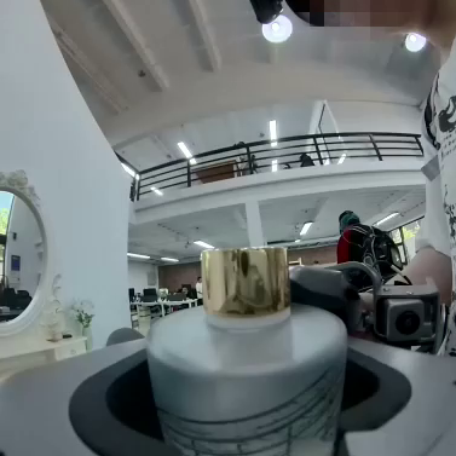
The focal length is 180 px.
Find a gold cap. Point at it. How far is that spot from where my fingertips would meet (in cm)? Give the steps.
Where the fingertips would meet: at (259, 330), depth ≈ 11.0 cm
Gold cap: at (244, 281), depth ≈ 6.9 cm
Ahead = object depth − fingertip depth = 6.9 − 11.0 = -4.1 cm
Right of the fingertips ≈ -0.9 cm
Down from the fingertips ≈ -4.0 cm
Straight-line distance = √(ahead² + right² + down²) = √((-4.1)² + (-0.9)² + (-4.0)²) = 5.8 cm
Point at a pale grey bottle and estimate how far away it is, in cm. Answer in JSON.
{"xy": [248, 410], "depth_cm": 4.6}
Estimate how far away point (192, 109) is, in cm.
361.3
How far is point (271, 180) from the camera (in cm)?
309.2
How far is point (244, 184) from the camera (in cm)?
313.6
